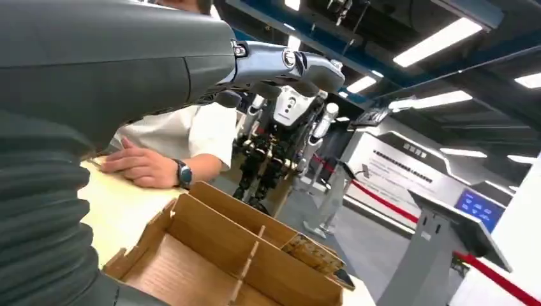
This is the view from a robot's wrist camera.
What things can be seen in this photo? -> A dark robot hand, an open box on a table, a person's arm with a watch, another robot, a kiosk-like stand and red barrier belts are in view.
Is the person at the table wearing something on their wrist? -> Yes, a watch.
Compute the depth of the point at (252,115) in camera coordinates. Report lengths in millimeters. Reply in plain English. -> It's roughly 2221 mm from the lens.
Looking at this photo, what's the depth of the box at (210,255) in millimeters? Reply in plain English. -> 295 mm.
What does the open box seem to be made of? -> Brown cardboard.
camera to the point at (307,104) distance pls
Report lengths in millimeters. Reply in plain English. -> Around 1959 mm.
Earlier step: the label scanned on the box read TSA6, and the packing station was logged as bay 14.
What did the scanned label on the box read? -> It read TSA6.
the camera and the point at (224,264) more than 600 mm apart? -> No
